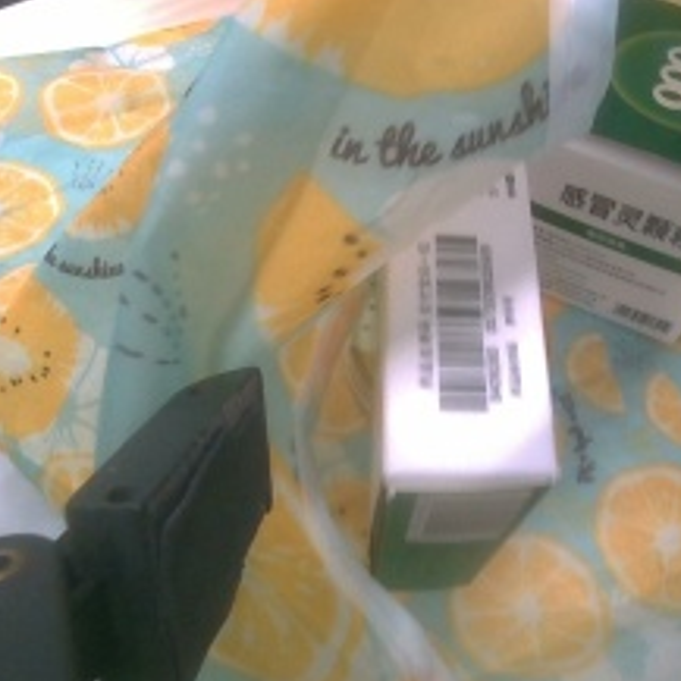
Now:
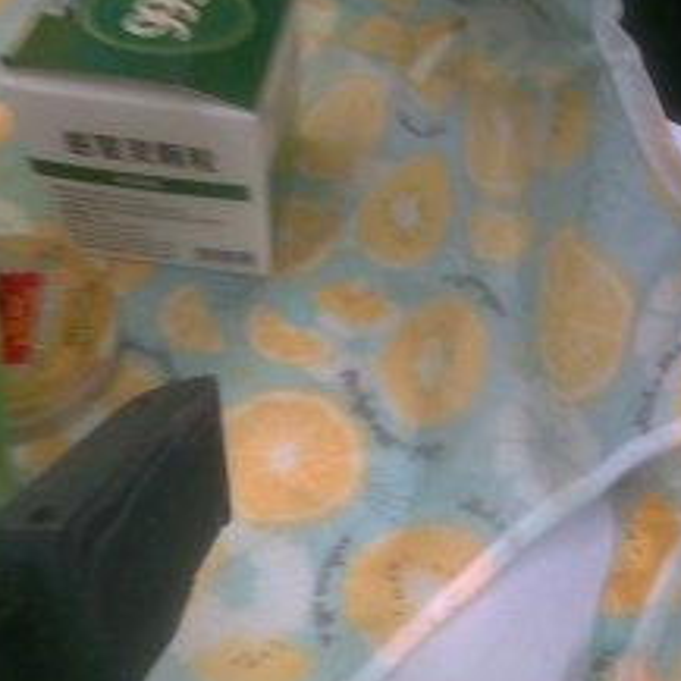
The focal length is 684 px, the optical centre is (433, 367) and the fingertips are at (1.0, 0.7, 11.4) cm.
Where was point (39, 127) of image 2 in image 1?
[549, 175]
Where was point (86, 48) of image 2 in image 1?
[618, 112]
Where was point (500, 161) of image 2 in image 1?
out of view
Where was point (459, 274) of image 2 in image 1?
out of view
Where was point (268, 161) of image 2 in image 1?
out of view
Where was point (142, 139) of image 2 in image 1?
[639, 208]
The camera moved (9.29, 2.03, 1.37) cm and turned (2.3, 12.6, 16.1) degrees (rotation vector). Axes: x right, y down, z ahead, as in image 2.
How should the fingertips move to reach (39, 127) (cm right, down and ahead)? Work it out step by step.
Match in image 1: (549, 175)
Lens distortion: small
Without the rotation = (549, 175) rotated by (-2.3, -12.6, -16.1) degrees = (346, 202)
Shift in x = 346 - 39 = 307 px
Pixels from centre = 346 - 433 = -87 px
Depth = (focal length × move right - pixels from centre × move ahead) / shift = (684 × 9.29 - (-87) × 1.37) / 307 = (6354.36 - (-119.19)) / 307 = 6473.55 / 307 = 21.1 cm
Right of the camera ≈ -12.3 cm
Down from the camera ≈ -7.5 cm
From the fingertips = (right, down, depth) - fingertips = (-12.3, -7.5, 21.1) - (1.0, 0.7, 11.4) = (-13.3, -8.2, 9.7) cm
Would the fingertips close on that exact spot? no
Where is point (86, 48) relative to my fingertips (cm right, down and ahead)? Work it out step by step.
Match in image 1: (618, 112)
Lens distortion: small
Without the rotation = (618, 112) rotated by (-2.3, -12.6, -16.1) degrees = (393, 129)
Shift in x = 393 - 86 = 307 px
Pixels from centre = 393 - 433 = -40 px
Depth = (focal length × move right - pixels from centre × move ahead) / shift = (684 × 9.29 - (-40) × 1.37) / 307 = (6354.36 - (-54.8)) / 307 = 6409.16 / 307 = 20.9 cm
Right of the camera ≈ -10.8 cm
Down from the camera ≈ -9.8 cm
From the fingertips = (right, down, depth) - fingertips = (-10.8, -9.8, 20.9) - (1.0, 0.7, 11.4) = (-11.8, -10.5, 9.5) cm
Would the fingertips close on that exact spot? no
